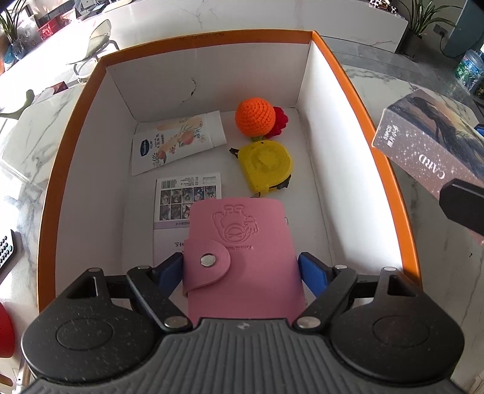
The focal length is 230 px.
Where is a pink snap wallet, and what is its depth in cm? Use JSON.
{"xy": [241, 271], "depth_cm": 13.2}
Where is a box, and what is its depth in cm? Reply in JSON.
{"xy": [341, 200], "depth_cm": 17.6}
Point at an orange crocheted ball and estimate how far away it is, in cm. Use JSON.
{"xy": [256, 114], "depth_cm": 21.2}
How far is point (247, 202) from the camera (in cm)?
16.3
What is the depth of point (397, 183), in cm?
10.3
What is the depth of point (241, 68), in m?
0.202
